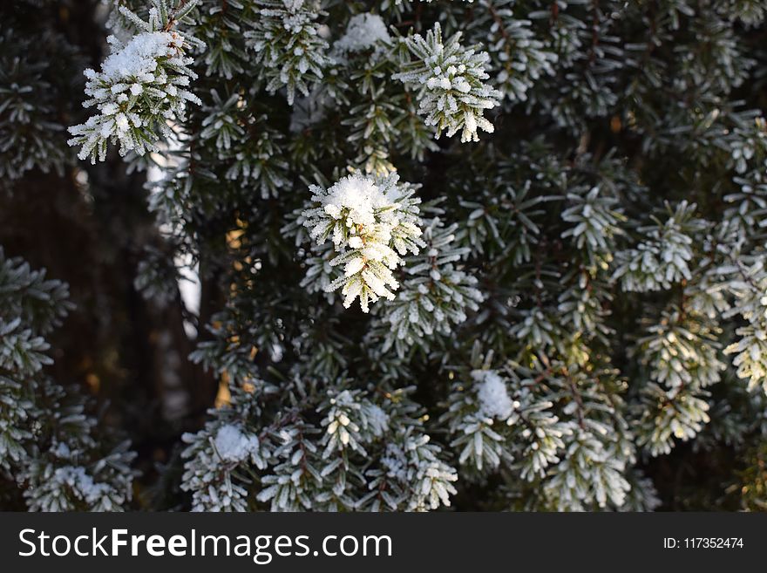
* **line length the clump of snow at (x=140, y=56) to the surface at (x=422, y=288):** 22.5 centimeters.
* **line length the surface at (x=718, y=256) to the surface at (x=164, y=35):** 41.3 centimeters.
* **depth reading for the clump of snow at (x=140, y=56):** 55.5 centimeters.
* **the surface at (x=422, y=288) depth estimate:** 64.8 centimeters.
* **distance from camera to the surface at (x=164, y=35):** 56.1 centimeters.
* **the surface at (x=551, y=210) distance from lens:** 74.4 centimeters.
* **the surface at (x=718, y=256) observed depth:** 71.9 centimeters.
